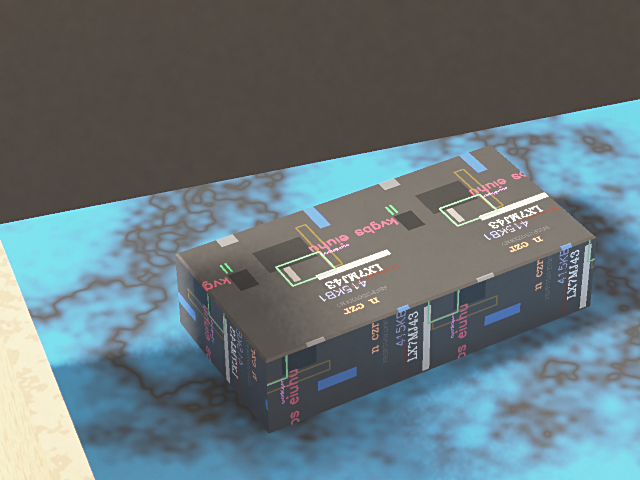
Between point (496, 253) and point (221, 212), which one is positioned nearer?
point (496, 253)

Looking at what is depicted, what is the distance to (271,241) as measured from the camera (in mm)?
664

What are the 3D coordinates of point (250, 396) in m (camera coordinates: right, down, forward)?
(-0.024, 0.053, 0.636)

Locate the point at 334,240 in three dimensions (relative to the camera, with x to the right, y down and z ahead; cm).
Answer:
(0.5, 0.0, 66.4)

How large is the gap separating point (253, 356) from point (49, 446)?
17.1cm

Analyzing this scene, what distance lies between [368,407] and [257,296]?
0.176 ft

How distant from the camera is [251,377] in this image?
630 mm

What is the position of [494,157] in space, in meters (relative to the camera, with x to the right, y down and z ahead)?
(0.065, -0.031, 0.703)

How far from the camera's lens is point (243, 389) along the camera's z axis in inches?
25.22

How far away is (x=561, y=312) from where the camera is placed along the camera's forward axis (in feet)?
2.220

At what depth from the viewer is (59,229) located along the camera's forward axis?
726mm

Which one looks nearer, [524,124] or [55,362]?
[55,362]

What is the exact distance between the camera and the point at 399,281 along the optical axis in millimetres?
645

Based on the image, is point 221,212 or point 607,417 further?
point 221,212

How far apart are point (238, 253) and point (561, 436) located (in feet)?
0.421

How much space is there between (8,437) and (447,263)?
7.23 inches

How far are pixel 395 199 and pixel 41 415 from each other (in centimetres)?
24.5

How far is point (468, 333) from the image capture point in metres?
0.657

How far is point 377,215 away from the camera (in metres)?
0.675

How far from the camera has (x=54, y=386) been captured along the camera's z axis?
0.474 meters

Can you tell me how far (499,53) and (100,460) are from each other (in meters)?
0.502
